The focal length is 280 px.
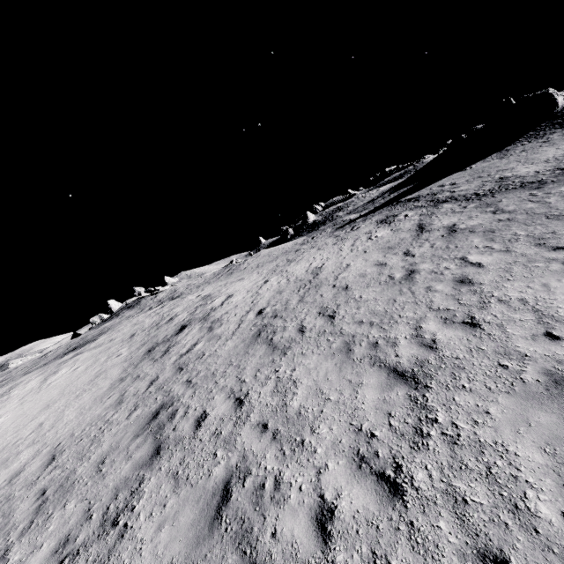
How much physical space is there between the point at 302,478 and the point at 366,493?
3.52 ft

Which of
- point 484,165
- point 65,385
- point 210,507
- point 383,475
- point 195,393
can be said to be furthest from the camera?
point 484,165

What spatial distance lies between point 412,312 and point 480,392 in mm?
3213

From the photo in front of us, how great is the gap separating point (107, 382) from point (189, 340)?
3.56 m

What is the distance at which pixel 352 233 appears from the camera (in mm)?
21828

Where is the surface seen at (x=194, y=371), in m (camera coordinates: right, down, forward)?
(-3.07, 3.13, 9.88)

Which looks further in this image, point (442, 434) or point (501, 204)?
point (501, 204)

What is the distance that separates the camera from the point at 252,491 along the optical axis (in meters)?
4.80

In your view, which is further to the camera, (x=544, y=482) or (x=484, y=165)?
(x=484, y=165)

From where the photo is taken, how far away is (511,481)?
138 inches

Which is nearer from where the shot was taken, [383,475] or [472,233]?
[383,475]

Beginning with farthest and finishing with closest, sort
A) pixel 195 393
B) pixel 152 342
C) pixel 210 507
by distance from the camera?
pixel 152 342, pixel 195 393, pixel 210 507

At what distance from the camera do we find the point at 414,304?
321 inches

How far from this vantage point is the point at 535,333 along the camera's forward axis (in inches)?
215

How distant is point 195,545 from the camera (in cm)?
434

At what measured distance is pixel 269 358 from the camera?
28.6ft

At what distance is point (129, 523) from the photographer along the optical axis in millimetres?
5172

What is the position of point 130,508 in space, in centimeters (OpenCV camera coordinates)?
(-292, 439, 546)

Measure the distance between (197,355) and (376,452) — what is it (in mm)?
8127

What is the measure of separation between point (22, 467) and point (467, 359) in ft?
39.9

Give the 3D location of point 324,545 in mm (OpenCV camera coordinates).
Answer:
(557, 3438, 3674)

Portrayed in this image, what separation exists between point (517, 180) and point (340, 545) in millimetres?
19147

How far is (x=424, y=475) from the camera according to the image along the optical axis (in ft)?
13.0
